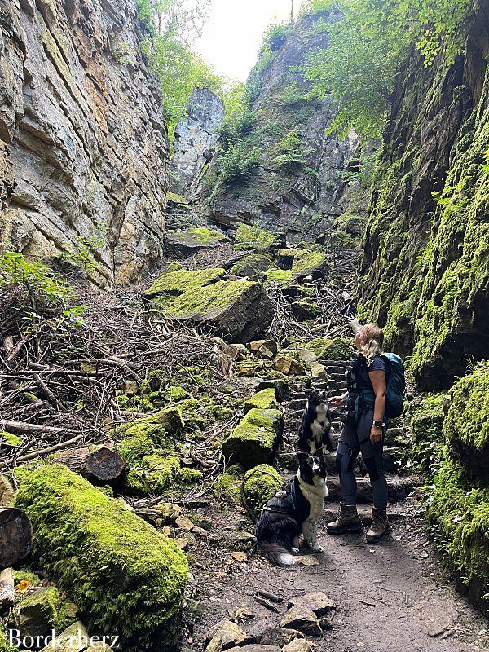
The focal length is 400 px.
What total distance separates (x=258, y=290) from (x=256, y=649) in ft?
28.5

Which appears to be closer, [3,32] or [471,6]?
[471,6]

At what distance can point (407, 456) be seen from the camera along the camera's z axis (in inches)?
202

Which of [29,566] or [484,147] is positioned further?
[484,147]

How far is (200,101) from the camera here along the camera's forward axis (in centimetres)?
3284

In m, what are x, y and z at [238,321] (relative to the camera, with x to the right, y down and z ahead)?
(-0.15, -0.11, 9.89)

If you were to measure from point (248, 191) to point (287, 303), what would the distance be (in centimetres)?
1207

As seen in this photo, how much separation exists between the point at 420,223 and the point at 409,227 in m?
0.56

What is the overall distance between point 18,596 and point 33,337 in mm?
4480

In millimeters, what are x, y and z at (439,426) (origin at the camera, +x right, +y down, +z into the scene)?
(2400, 1238, 4887)

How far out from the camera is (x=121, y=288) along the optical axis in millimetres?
12047

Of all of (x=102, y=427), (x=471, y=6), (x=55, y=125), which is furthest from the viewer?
(x=55, y=125)

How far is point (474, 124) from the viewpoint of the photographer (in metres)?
6.46

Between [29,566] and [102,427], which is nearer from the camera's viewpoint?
[29,566]

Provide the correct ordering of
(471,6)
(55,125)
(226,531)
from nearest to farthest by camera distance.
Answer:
(226,531), (471,6), (55,125)

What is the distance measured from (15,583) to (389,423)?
4.93 metres

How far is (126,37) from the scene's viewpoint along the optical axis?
1617 cm

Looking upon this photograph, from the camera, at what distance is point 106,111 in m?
13.1

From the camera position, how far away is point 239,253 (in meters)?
16.7

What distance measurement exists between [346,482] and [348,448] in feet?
1.15

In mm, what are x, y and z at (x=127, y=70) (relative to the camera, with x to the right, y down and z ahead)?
(-4662, -10185, 15844)

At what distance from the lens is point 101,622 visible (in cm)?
214

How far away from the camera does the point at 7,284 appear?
19.9 feet
